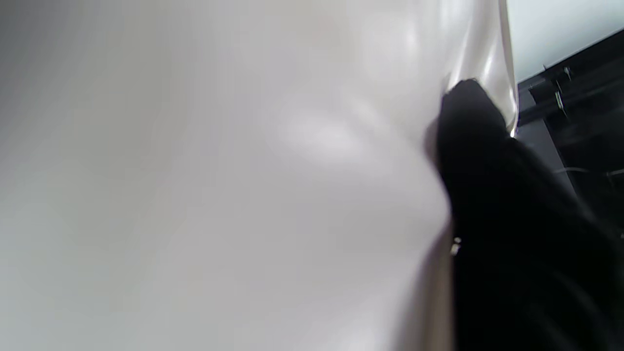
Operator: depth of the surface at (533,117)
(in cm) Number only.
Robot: 291.1
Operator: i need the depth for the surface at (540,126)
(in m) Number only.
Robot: 2.858
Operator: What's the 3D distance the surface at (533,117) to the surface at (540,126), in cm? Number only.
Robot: 12.0
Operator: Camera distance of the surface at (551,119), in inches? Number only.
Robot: 111.9
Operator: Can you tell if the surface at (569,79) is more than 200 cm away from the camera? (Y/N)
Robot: Y
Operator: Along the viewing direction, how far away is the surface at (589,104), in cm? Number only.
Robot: 263.7
